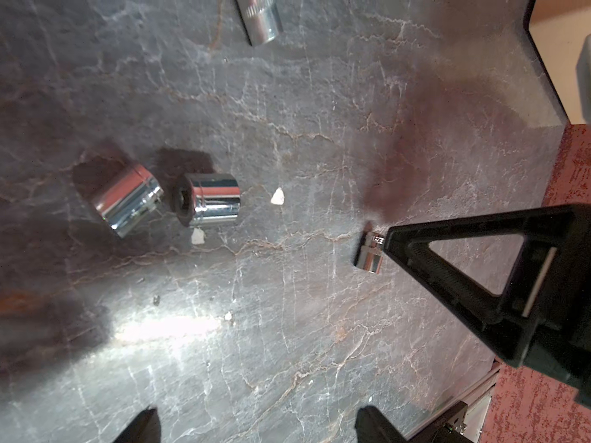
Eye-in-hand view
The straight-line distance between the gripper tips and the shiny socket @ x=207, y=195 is 8 cm.
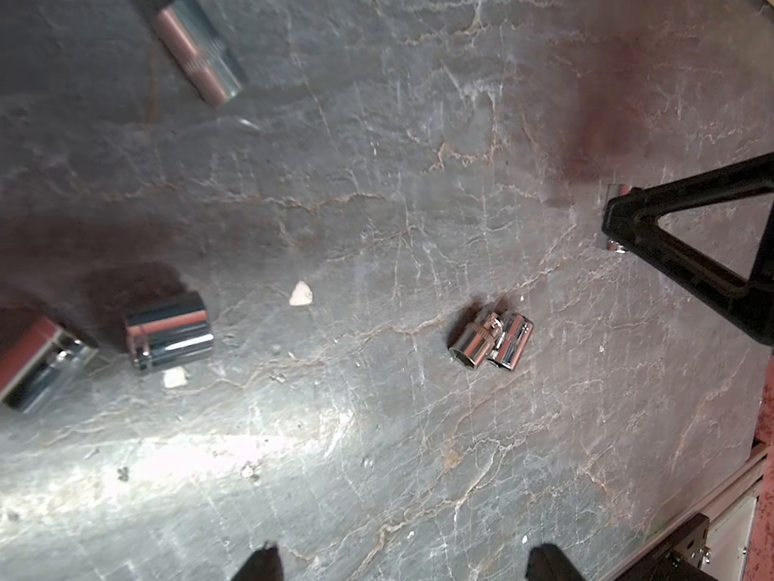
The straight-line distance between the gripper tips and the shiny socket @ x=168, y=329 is 8 cm.
